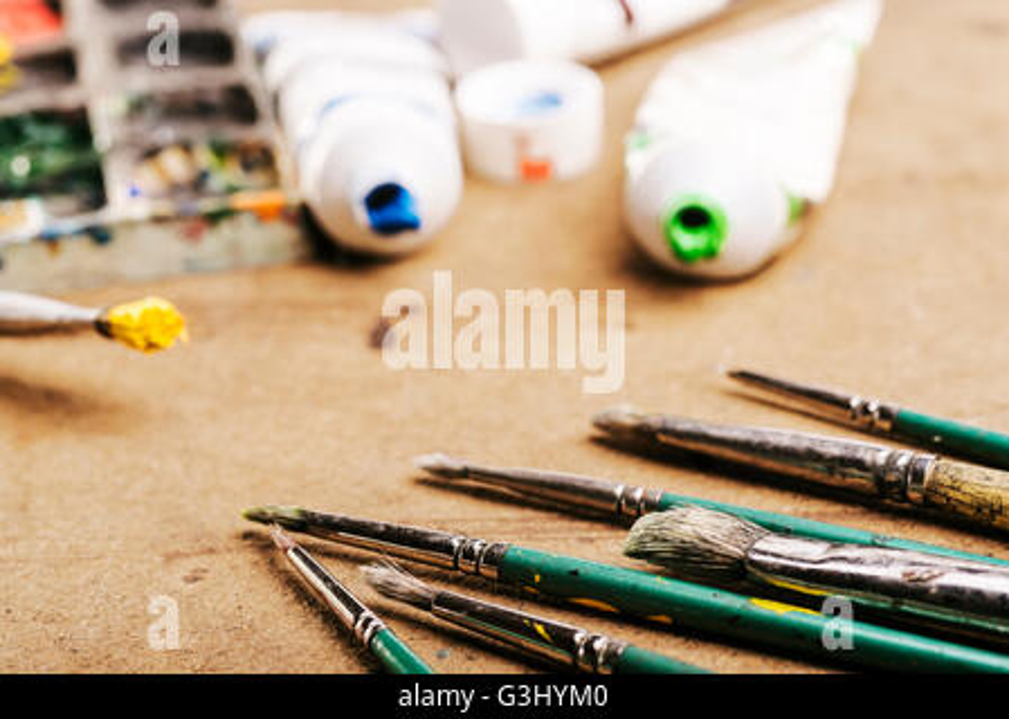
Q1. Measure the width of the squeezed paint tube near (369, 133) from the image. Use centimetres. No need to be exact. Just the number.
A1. 3

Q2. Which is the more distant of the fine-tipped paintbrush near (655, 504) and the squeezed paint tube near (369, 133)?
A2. squeezed paint tube

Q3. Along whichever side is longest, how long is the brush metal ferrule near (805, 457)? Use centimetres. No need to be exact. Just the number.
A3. 4

